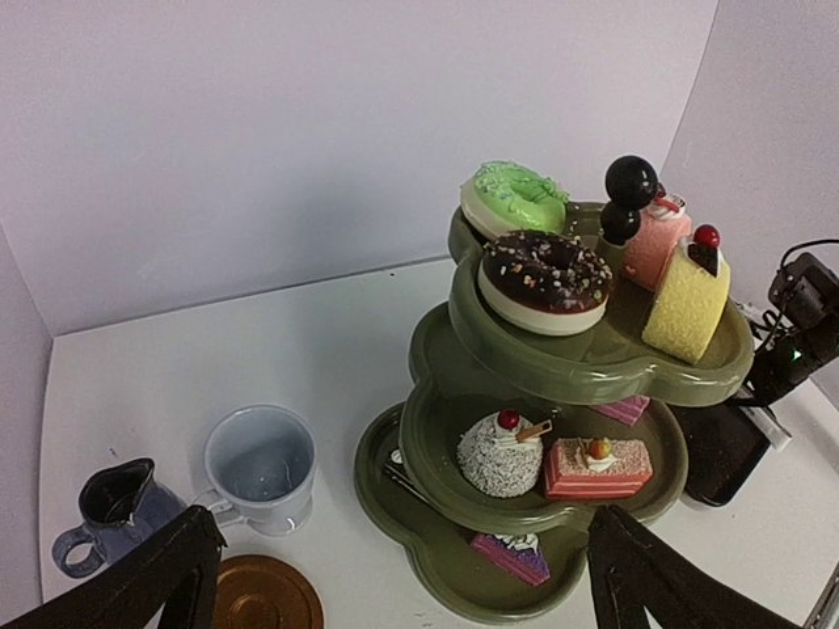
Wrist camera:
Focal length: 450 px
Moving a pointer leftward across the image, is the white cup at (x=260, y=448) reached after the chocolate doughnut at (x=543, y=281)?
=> Yes.
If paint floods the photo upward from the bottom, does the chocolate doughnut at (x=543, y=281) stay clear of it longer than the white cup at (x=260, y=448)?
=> Yes.
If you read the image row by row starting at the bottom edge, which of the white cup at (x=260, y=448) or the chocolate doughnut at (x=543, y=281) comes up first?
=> The white cup.
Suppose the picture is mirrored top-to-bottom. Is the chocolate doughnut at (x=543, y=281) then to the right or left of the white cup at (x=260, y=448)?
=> Right.
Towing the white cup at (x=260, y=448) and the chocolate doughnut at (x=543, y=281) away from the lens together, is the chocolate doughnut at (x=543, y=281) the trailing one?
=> Yes.
